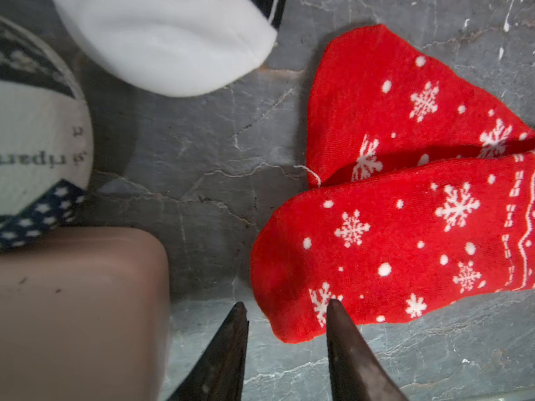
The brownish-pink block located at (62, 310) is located 0.073 metres from the end effector's fingertips.
